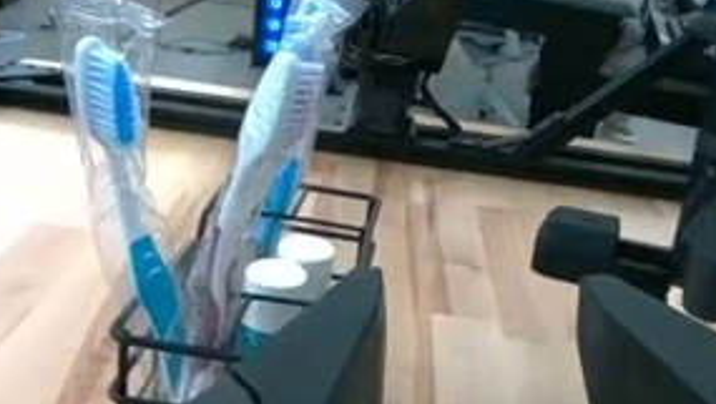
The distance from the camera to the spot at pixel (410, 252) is 23 in.
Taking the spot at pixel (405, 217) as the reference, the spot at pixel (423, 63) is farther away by 4 in.
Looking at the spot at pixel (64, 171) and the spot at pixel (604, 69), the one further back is the spot at pixel (604, 69).
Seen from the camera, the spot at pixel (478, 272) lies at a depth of 22 in.
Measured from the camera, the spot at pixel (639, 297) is 4 in away.
